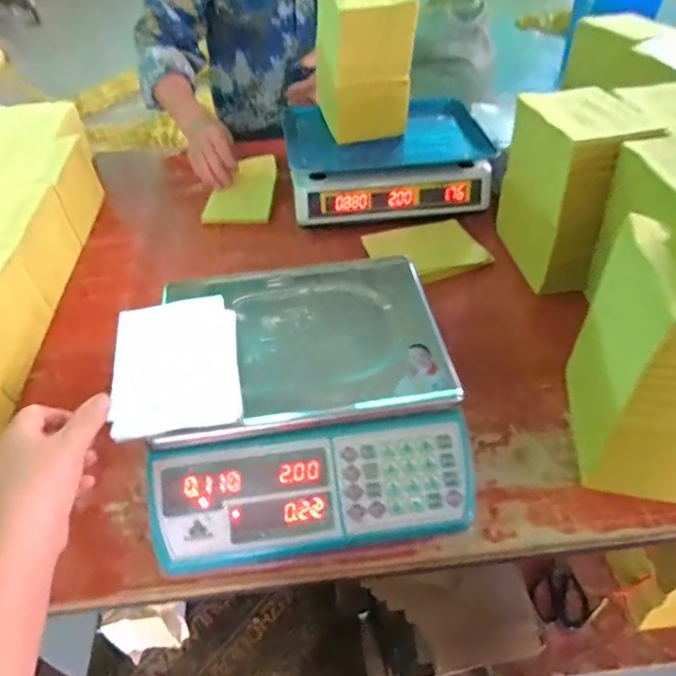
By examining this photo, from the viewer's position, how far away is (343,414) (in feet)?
1.626

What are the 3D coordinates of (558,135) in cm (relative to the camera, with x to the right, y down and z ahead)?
(26.2, -24.1, 63.2)

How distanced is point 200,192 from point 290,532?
68.0cm

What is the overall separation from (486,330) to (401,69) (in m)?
0.432

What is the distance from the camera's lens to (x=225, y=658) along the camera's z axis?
89.9 centimetres

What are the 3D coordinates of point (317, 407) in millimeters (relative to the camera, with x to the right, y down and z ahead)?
(-19, 65, 499)

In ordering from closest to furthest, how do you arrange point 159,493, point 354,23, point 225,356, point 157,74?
point 159,493, point 225,356, point 354,23, point 157,74

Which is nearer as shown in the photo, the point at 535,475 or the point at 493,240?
the point at 535,475

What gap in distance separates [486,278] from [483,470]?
0.277 metres

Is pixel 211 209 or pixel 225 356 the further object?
pixel 211 209

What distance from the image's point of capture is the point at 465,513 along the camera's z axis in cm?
47.8

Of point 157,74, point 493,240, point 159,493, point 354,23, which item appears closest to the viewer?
point 159,493

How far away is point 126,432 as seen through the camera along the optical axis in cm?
46.6

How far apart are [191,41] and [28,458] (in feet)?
3.159

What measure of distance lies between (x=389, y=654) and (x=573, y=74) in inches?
41.89

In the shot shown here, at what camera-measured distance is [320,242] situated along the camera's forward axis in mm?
838

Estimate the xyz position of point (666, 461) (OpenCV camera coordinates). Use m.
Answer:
(0.300, 0.113, 0.485)

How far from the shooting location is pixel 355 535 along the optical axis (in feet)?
1.561

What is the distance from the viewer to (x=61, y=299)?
29.53 inches

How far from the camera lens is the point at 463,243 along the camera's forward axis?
32.18 inches

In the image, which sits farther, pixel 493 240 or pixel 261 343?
pixel 493 240

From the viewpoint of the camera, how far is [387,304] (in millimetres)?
583

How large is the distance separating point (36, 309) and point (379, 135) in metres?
0.578
